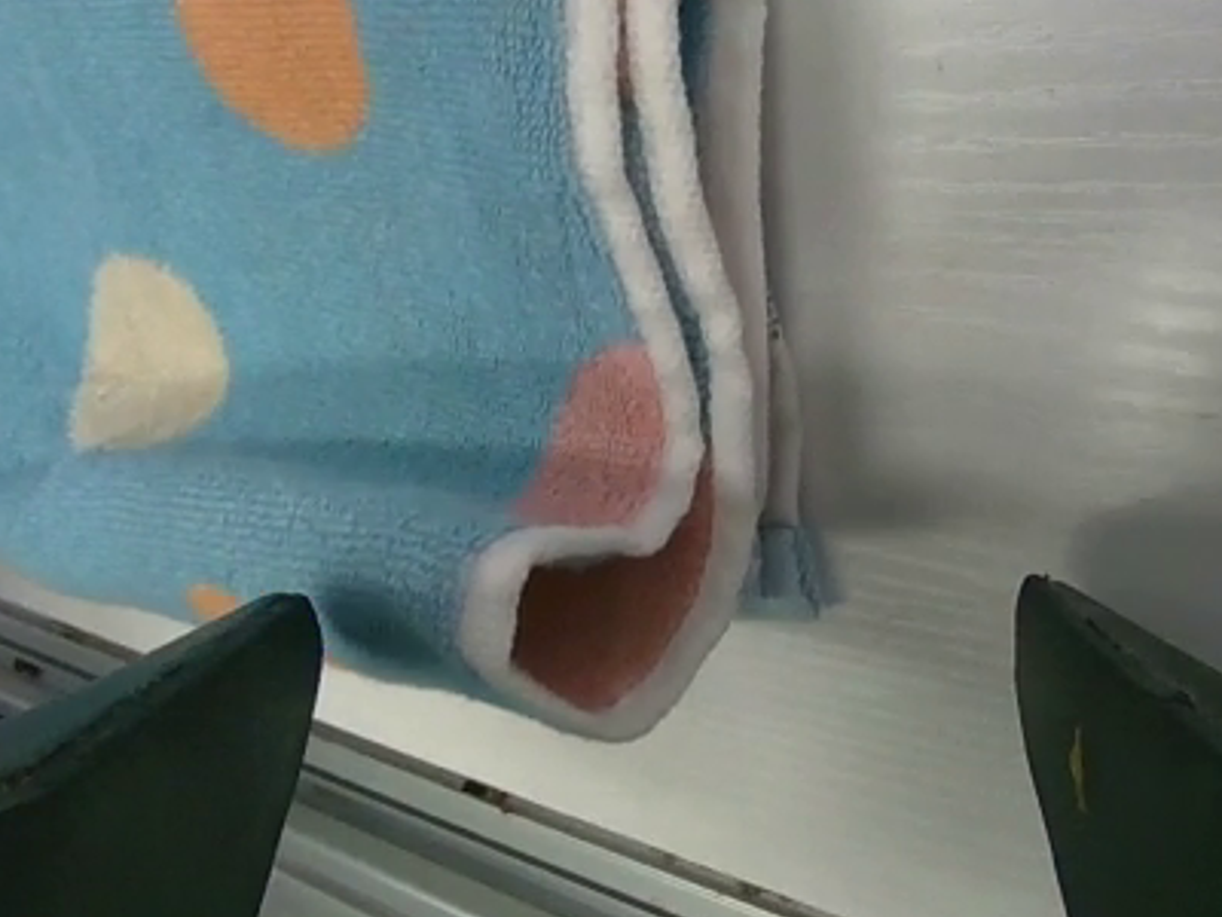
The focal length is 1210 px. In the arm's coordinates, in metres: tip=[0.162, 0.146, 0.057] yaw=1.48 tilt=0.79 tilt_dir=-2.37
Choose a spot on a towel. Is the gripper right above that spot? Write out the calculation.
Towel: pixel (276, 197)
Spot straight below the gripper: (681, 602)
Offset right in the picture ≈ -0.083 m
Offset up in the picture ≈ 0.042 m
Picture right, in the arm's axes = (cos(yaw), sin(yaw)) = (cos(1.48), sin(1.48)) = (0.091, 0.996)
Picture up, in the arm's axes = (-sin(yaw), cos(yaw)) = (-0.996, 0.091)
Move = offset right · picture right + offset up · picture up = -0.083 · (0.091, 0.996) + 0.042 · (-0.996, 0.091) = (-0.049, -0.079) m
Goal = tip + move = (0.162, 0.146) + (-0.049, -0.079) = (0.113, 0.067) m
Length of the move = √((-0.049)² + (-0.079)²) = 0.093 m
Lined up (within 0.02 m)? 0.093 ≥ 0.02, so no
